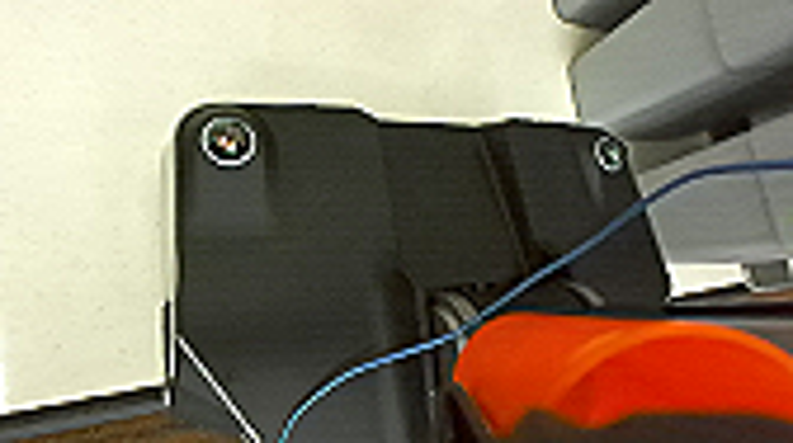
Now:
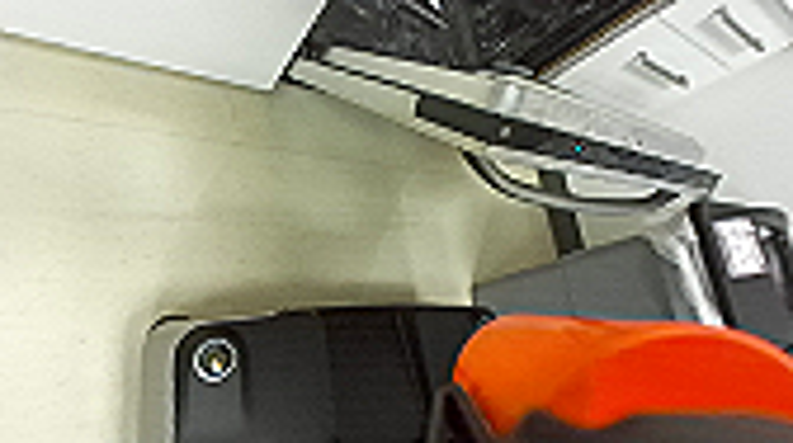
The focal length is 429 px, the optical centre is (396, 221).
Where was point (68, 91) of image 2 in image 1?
out of view
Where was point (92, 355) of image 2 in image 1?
[131, 186]
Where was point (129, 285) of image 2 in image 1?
[166, 114]
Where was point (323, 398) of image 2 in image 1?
[375, 206]
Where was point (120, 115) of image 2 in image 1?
out of view
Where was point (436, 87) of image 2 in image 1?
out of view
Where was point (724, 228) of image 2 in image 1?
out of view
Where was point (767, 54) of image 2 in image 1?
out of view
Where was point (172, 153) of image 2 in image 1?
out of view
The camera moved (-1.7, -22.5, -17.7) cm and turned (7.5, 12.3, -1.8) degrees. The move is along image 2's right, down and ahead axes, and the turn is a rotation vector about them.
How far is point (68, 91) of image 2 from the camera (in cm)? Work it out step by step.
Same point in image 1: out of view, so can't triangulate
Estimated depth ≈ 83.7 cm
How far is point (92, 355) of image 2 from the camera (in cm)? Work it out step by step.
Same point in image 1: (131, 186)
Lens distortion: small
With the camera's turn undone = (131, 186) rotated by (-7.5, -12.3, 1.8) degrees = (-16, 230)
Parallax in y = 230 − 355 = -125 px
Pixels from centre = 230 − 221 = 9 px
Depth = (focal length × move down − pixels from centre × move ahead) ÷ parallax = (429 × (-22.5) − 9 × (-17.7)) ÷ (-125) = (-9652.5 − (-159.3)) ÷ (-125) = -9493.2 ÷ (-125) = 75.9 cm
